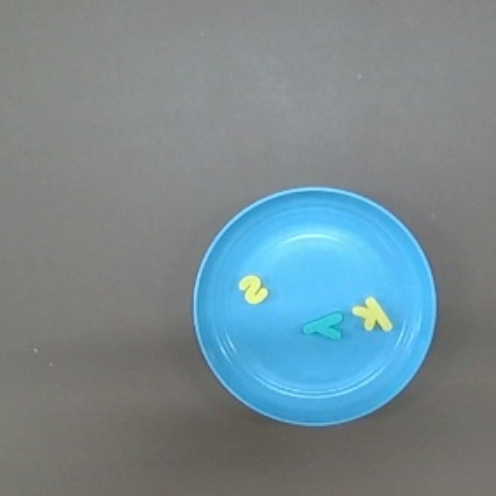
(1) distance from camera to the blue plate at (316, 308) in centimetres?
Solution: approx. 57.0 cm
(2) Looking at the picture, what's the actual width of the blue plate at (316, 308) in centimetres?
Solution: approx. 19.6 cm
